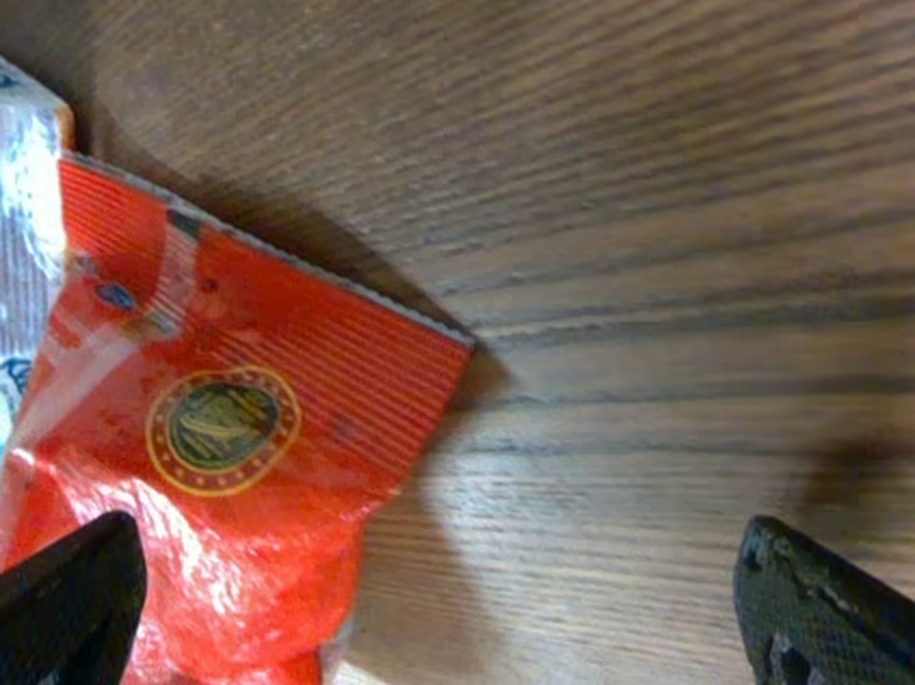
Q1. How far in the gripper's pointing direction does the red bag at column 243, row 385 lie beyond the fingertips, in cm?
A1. About 4.1 centimeters

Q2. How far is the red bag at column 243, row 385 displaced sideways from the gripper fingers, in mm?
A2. 37 millimeters to the left

